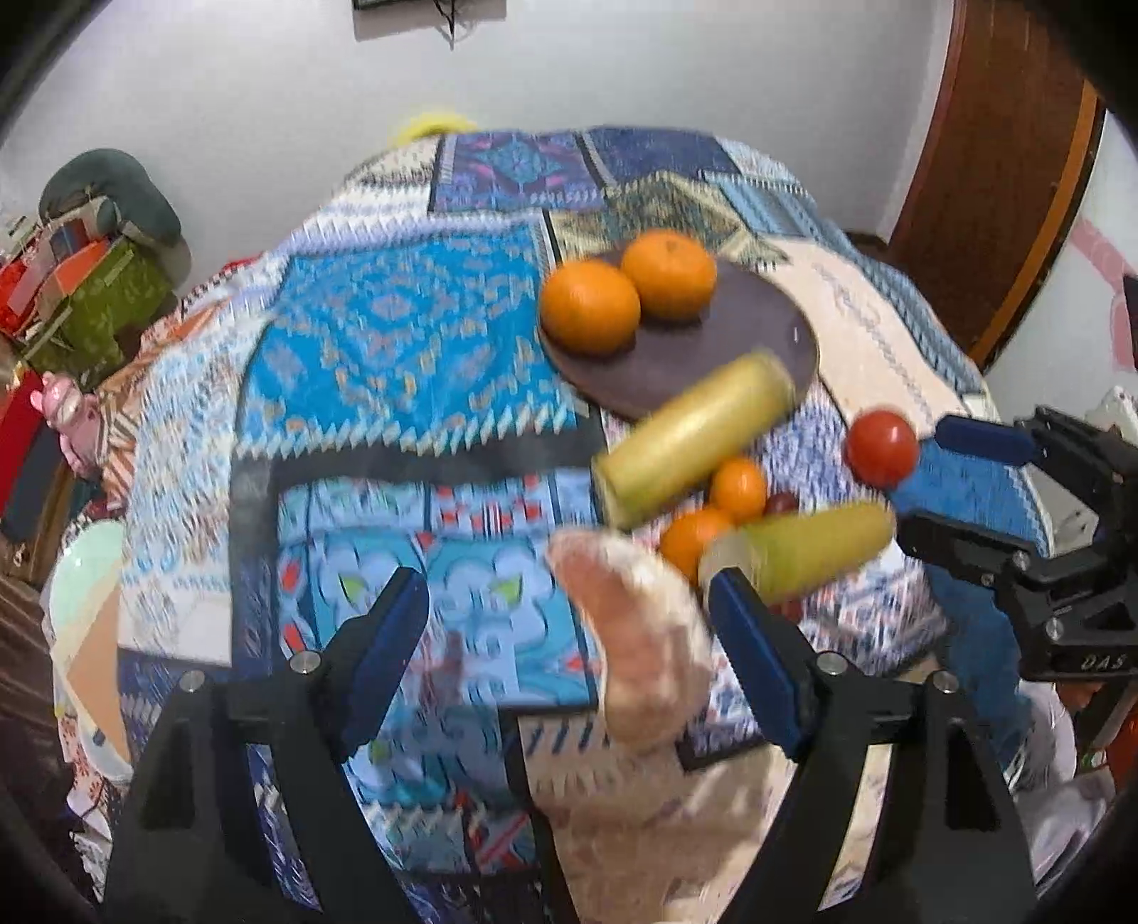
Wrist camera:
true width of the small orange near 590,306: 61 mm
